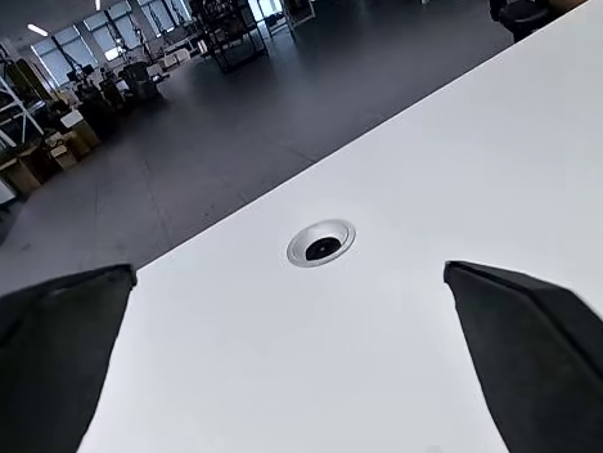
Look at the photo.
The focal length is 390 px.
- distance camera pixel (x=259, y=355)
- about 26.3 cm
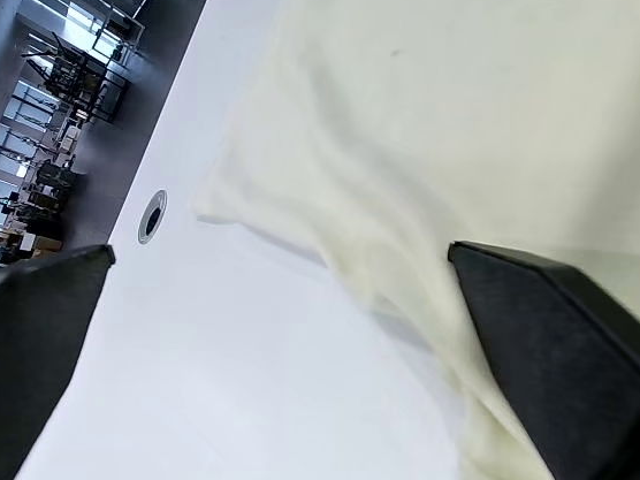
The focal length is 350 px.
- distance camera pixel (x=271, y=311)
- about 18.4 cm
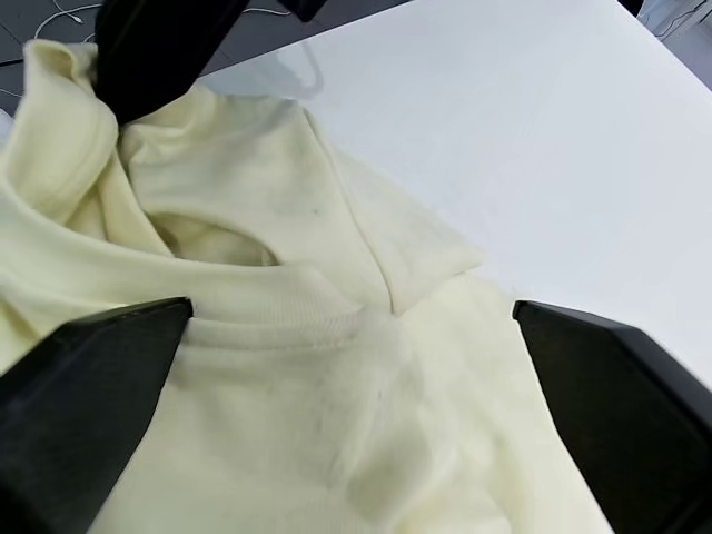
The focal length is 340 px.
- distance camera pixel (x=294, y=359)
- about 10.4 cm
